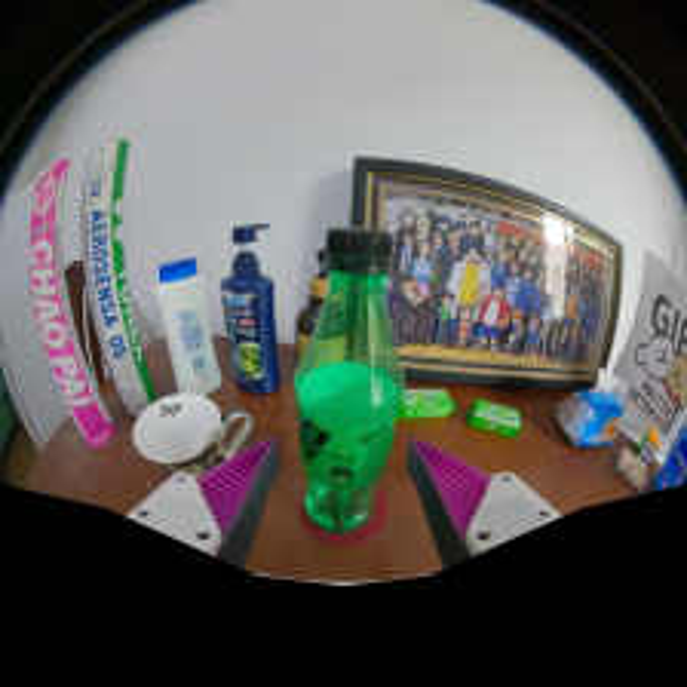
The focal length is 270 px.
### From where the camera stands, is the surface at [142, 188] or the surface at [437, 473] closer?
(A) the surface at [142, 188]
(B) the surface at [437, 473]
B

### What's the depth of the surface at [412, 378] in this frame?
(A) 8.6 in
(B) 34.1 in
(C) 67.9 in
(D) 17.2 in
D

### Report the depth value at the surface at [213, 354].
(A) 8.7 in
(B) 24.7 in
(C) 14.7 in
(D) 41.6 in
C

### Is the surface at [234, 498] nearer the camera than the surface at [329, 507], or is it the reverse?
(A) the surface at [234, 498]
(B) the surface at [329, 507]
A

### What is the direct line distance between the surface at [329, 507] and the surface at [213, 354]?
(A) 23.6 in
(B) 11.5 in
B

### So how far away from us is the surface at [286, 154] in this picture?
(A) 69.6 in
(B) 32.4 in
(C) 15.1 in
C

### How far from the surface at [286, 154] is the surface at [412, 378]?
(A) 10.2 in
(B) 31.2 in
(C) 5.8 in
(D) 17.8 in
D

